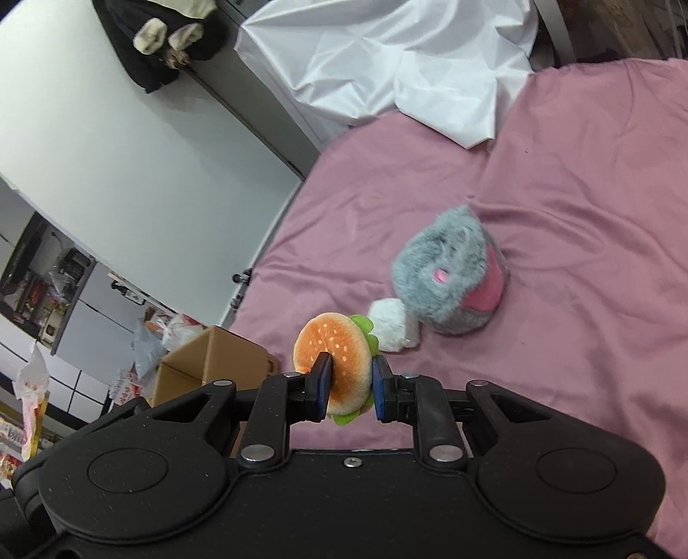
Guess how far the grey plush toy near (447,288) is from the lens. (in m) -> 0.19 meters or so.
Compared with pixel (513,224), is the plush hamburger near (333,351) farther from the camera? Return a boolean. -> false
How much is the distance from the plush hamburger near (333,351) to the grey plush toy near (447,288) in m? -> They're about 0.09 meters apart.
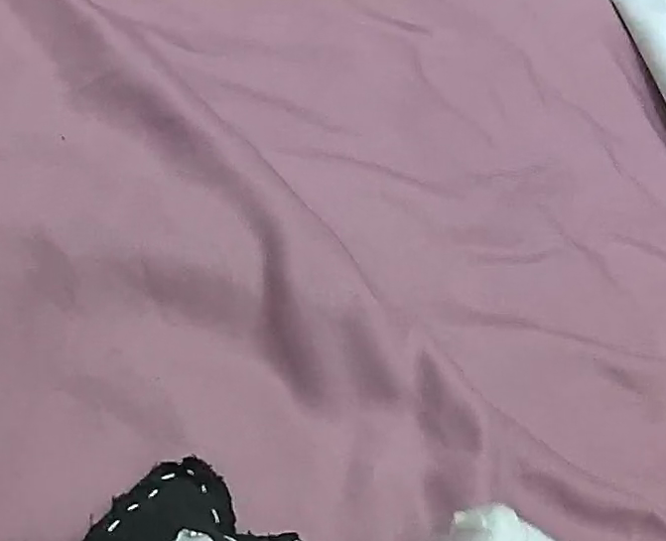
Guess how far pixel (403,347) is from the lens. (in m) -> 0.19 meters or so.
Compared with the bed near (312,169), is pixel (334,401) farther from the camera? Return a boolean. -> false
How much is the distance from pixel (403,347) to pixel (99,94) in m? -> They're about 0.12 meters apart.
